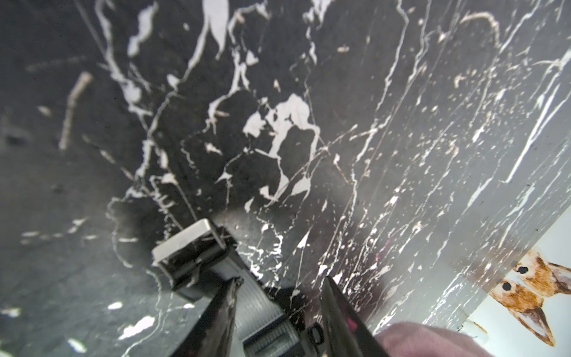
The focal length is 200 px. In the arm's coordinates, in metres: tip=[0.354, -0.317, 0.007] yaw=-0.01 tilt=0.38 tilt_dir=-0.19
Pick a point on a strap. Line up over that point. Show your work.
Strap: at (253, 312)
Going straight down, the gripper lands at: (273, 267)
Offset right in the image ≈ -0.014 m
Offset up in the image ≈ -0.017 m
Image right, in the arm's axes = (cos(yaw), sin(yaw)) = (cos(-0.01), sin(-0.01)) = (1.000, -0.010)
Image up, in the arm's axes = (-sin(yaw), cos(yaw)) = (0.010, 1.000)
Move = offset right × image right + offset up × image up = -0.014 × (1.000, -0.010) + (-0.017) × (0.010, 1.000) = (-0.014, -0.017) m
Target = tip + move = (0.354, -0.317) + (-0.014, -0.017) = (0.340, -0.334) m
Distance to move = √((-0.014)² + (-0.017)²) = 0.022 m
Lined up to begin with (within 0.02 m)? 0.022 ≥ 0.02, so no
